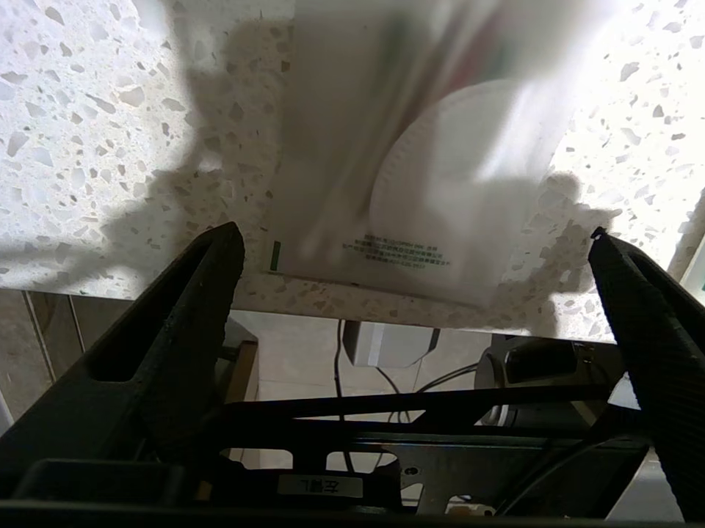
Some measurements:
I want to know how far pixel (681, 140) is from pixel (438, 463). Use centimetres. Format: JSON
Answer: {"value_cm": 17.7}
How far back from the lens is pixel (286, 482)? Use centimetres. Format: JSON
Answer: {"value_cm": 22.8}
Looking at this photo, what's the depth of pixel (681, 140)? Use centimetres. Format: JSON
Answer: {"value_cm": 11.8}
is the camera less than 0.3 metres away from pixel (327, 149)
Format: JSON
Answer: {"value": true}
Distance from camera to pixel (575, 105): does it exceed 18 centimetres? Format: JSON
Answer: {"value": false}
